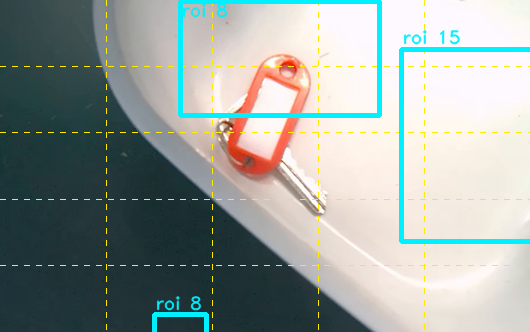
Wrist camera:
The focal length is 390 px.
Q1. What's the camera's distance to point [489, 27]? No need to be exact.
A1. 15 cm.

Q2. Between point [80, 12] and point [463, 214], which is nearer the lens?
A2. Point [463, 214], it seems.

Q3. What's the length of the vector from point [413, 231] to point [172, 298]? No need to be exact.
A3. approx 10 cm

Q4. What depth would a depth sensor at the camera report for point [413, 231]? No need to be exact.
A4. It's 14 cm away.

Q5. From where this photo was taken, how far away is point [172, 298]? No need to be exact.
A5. Close to 15 cm.

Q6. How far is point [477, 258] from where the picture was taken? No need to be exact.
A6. 14 cm from the camera.

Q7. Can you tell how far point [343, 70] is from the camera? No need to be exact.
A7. About 16 cm from the camera.

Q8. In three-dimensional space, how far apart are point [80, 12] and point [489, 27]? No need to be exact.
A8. I'd say 18 cm.

